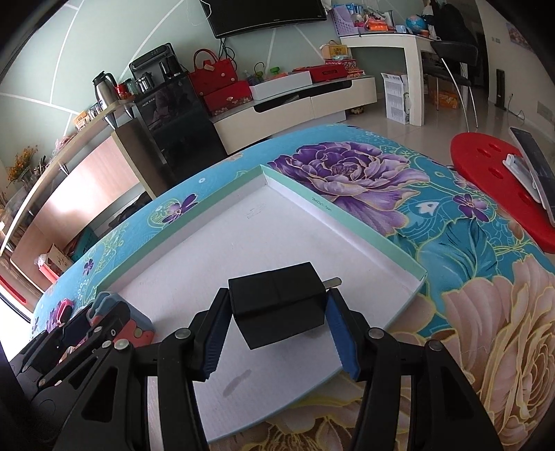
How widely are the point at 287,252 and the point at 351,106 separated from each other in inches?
63.05

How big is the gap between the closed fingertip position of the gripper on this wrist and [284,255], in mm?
69

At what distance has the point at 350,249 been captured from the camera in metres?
0.177

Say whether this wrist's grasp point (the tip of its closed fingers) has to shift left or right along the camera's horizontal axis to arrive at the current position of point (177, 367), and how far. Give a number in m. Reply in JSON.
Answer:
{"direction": "left", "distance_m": 0.034}

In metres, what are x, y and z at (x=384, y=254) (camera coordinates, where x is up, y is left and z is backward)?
(-0.012, -0.082, -0.147)

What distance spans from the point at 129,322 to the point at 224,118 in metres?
1.191

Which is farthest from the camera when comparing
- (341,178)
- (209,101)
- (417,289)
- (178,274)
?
(209,101)

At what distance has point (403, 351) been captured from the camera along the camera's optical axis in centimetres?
6.5

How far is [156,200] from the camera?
1.177ft

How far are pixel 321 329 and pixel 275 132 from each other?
1321mm

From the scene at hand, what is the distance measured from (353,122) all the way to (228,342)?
5.505ft

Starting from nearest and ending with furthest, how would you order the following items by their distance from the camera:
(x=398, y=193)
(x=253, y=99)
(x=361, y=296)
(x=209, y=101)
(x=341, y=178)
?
(x=361, y=296)
(x=398, y=193)
(x=341, y=178)
(x=209, y=101)
(x=253, y=99)

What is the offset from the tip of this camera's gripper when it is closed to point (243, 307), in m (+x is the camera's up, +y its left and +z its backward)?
(0.000, 0.019, 0.022)

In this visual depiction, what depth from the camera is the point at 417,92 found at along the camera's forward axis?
38.18 inches

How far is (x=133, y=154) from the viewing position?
768 mm

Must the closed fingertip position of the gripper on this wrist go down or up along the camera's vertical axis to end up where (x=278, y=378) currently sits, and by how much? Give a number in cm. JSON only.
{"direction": "down", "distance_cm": 6.1}

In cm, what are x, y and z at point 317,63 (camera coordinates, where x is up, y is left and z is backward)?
(145.9, -34.5, -130.4)

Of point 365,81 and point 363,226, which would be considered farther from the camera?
point 365,81

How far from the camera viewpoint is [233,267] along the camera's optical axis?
0.203 m

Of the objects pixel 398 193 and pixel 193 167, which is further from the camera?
pixel 193 167

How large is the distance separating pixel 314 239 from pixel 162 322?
17.4 centimetres

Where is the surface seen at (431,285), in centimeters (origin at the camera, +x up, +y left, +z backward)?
(-3.6, -11.9, -12.8)

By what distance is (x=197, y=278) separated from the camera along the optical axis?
20.8 cm

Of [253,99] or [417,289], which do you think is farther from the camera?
[253,99]

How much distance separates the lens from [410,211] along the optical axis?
0.583 feet

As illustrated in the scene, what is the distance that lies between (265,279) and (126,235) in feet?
1.074

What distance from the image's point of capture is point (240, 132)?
1144mm
